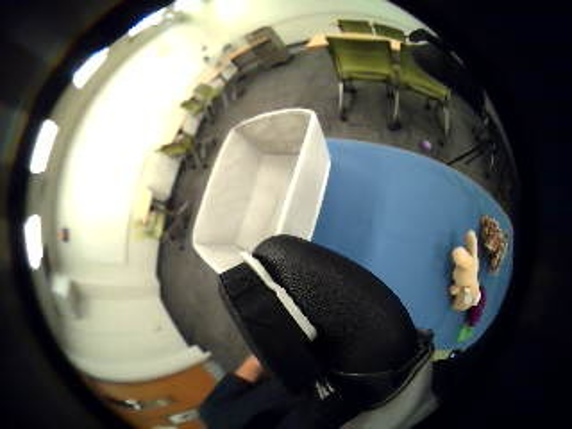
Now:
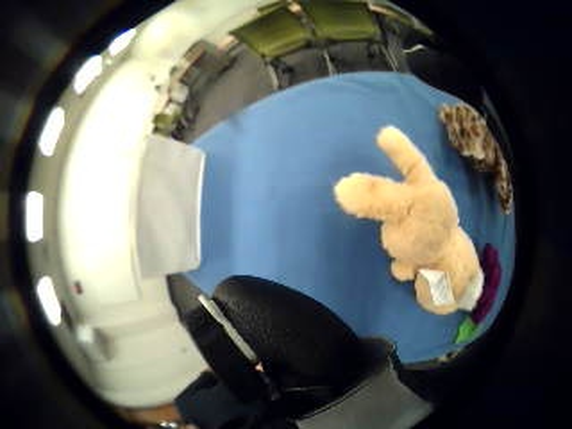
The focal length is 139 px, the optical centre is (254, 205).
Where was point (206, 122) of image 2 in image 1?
[248, 109]
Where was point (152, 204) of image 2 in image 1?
[298, 205]
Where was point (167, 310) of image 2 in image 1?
[150, 282]
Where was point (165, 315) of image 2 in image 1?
[147, 287]
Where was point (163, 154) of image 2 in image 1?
[315, 150]
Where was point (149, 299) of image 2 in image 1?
[135, 267]
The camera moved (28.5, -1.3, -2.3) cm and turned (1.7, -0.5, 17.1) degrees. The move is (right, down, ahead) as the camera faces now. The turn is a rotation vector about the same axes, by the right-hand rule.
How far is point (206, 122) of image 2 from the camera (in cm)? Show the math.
In image 1: (248, 109)
Lens distortion: too large to triangulate
Depth: about 189.6 cm
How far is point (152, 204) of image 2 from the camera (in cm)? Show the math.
In image 1: (298, 205)
Lens distortion: too large to triangulate
Depth: about 24.9 cm
